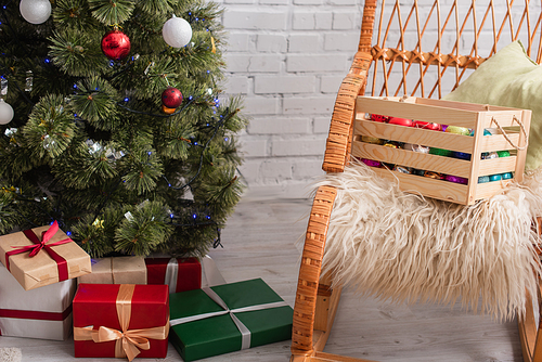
* **the wooden crate distance to camera:** 1.62 metres
* **point-to-point distance the wooden crate located at (444, 142)–the beige gift box located at (116, 271):** 0.87 metres
* **the red ribbon bow located at (42, 246) distance from lens:** 1.70 metres
